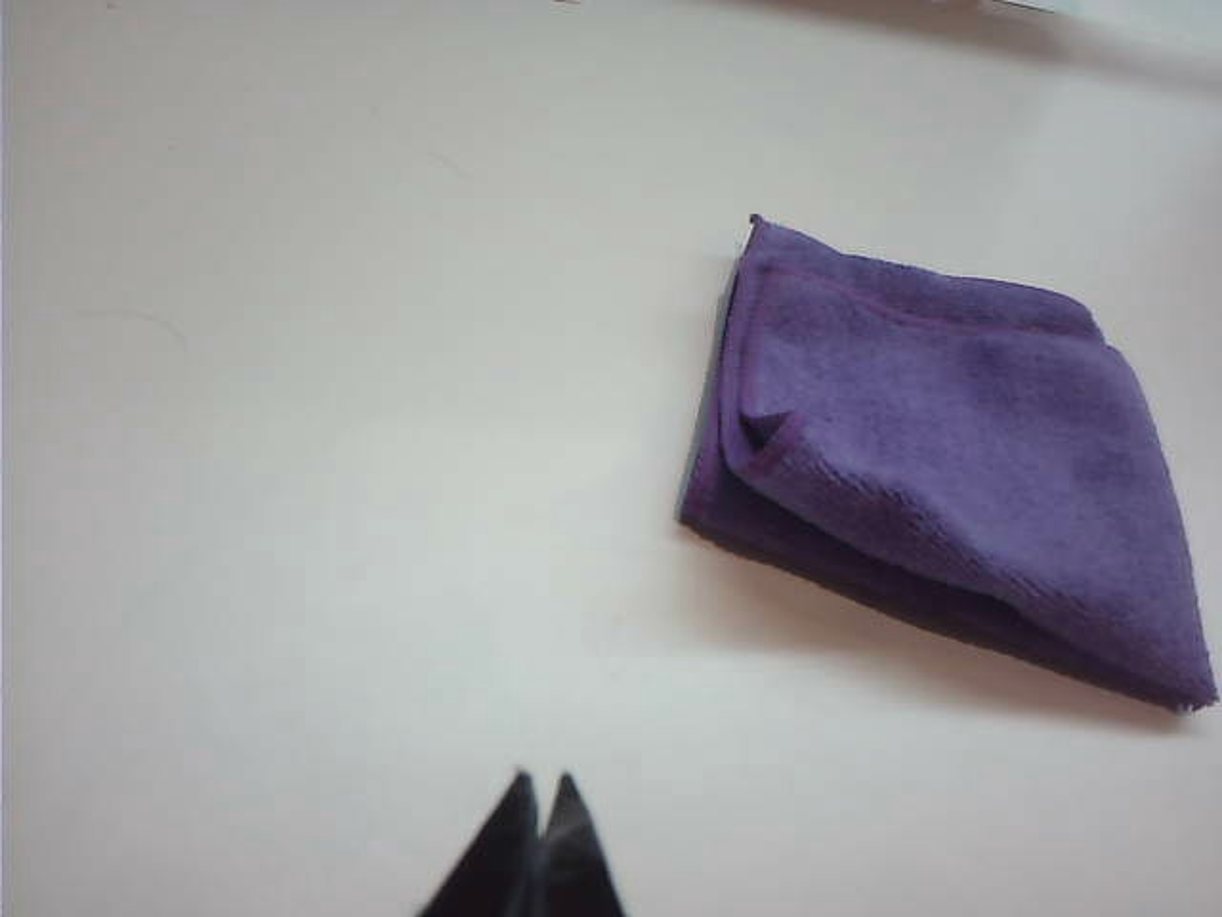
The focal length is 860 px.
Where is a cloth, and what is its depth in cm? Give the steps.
Location: (955, 461)
Opposite edges: (711, 368), (1183, 524)
Apparent size = √((1183 - 711)² + (524 - 368)²) = 497 px
Physical size ≈ 14.9 cm
Distance from the camera = focal length × physical size / apparent size = 860 × 14.9 / 497 = 25.8 cm
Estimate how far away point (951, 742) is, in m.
0.22
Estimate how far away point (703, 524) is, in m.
0.24
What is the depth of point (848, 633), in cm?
23.3
